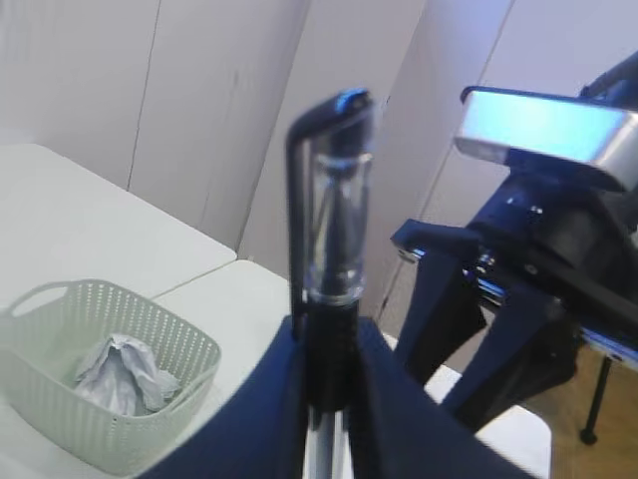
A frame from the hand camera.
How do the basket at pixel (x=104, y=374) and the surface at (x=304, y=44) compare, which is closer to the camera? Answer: The basket at pixel (x=104, y=374)
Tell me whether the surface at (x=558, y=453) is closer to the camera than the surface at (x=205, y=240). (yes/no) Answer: No
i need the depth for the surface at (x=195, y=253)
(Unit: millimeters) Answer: 920 mm
